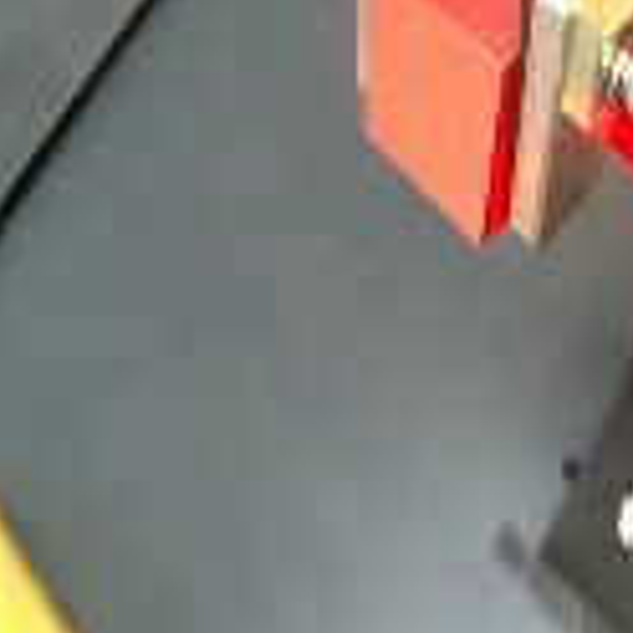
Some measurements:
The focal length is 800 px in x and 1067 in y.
Depth of point [160, 298] minus depth of point [538, 313]? (in centimetres) A rough figure will do. about 7 cm
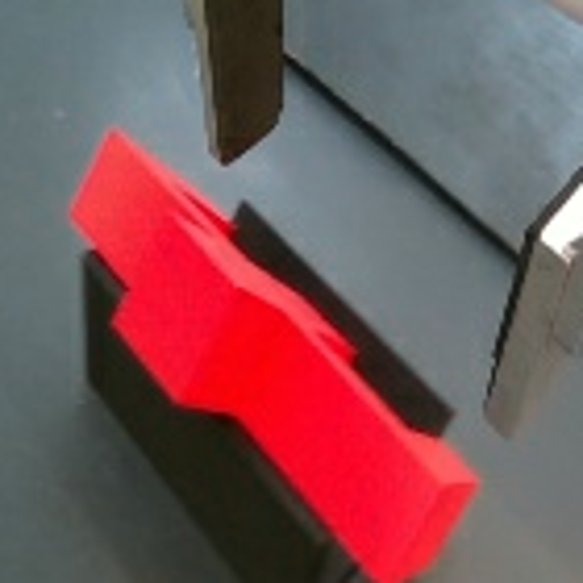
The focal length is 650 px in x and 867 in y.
Depth of point [539, 135] minus depth of the fixture at [222, 497]? (in centimetres) A rough figure will do. about 17 cm
